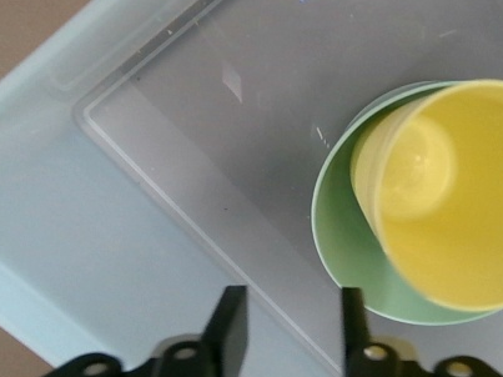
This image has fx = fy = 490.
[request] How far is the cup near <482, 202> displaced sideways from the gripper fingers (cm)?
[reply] right by 8.6
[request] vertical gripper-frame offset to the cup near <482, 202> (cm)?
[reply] up by 2.2
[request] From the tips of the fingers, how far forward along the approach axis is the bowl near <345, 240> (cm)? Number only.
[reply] 7.6
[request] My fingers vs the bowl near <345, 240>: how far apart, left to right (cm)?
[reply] right by 2.1
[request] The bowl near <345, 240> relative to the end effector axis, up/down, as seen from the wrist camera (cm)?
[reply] up by 0.2
